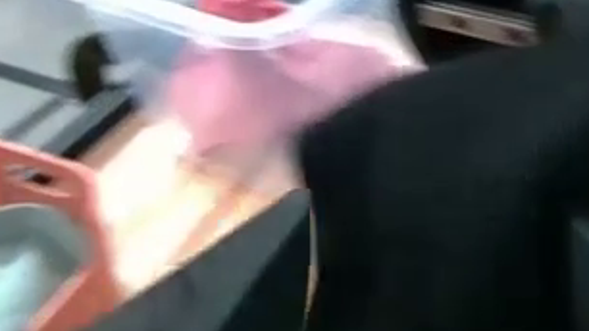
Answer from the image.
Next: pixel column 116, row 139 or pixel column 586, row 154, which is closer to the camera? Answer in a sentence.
Pixel column 586, row 154 is closest.
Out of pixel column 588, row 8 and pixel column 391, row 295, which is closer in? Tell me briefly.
Pixel column 391, row 295, it seems.
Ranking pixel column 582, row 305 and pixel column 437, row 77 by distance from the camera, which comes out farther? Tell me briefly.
Pixel column 437, row 77, I'd say.
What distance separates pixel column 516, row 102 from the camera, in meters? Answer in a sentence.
That's 0.104 m.
